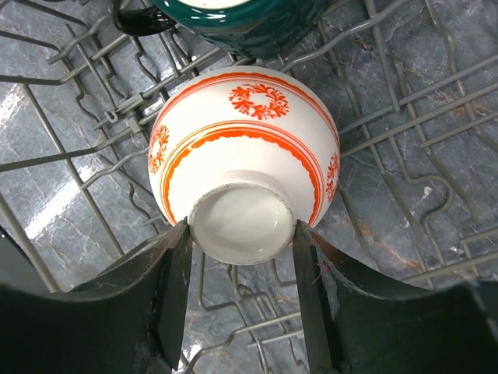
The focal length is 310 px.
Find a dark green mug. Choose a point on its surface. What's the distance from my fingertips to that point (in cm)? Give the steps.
Where the fingertips would meet: at (243, 230), depth ≈ 14.9 cm
Dark green mug: at (247, 27), depth ≈ 11.8 cm
Ahead = object depth − fingertip depth = 11.8 − 14.9 = -3.1 cm
Right of the fingertips ≈ 0.2 cm
Down from the fingertips ≈ -8.3 cm
Total distance = √(ahead² + right² + down²) = √((-3.1)² + 0.2² + (-8.3)²) = 8.9 cm
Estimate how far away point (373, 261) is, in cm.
22.1
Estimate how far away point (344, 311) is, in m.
0.073
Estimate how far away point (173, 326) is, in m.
0.107
